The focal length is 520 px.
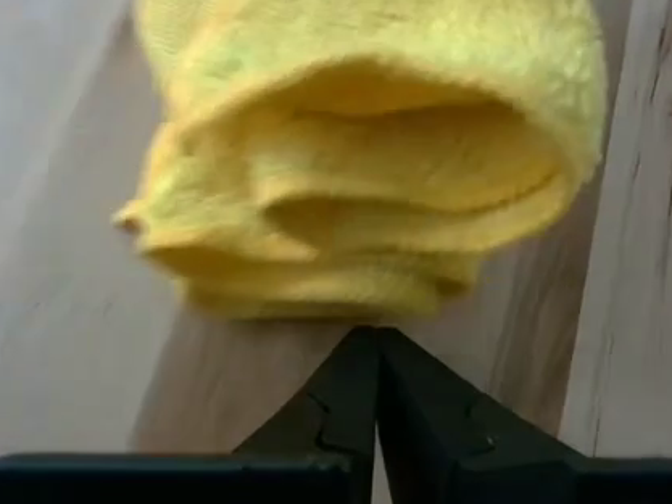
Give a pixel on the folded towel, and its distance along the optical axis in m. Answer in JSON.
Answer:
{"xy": [373, 145], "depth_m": 0.087}

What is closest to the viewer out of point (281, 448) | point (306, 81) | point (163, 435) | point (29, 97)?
point (281, 448)

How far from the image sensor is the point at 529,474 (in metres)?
0.041

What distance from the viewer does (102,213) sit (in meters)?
0.127

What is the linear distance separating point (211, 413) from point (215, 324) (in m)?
0.020

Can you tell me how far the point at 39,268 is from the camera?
124 millimetres

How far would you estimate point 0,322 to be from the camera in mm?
120

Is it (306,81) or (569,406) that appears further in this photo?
(569,406)

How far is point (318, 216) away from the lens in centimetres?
9.1

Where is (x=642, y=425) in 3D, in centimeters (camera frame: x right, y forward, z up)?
(6.8, 11.5, -3.9)

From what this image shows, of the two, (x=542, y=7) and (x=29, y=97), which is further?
(x=29, y=97)

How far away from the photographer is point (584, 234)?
0.127 meters

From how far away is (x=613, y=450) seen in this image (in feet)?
0.373

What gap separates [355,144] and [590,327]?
0.244ft

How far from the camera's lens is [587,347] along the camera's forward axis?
120 mm

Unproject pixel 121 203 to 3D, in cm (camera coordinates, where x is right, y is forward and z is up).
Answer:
(-5.3, 12.8, 1.2)

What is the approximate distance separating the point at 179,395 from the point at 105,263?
36 millimetres

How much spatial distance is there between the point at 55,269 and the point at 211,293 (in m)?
0.048
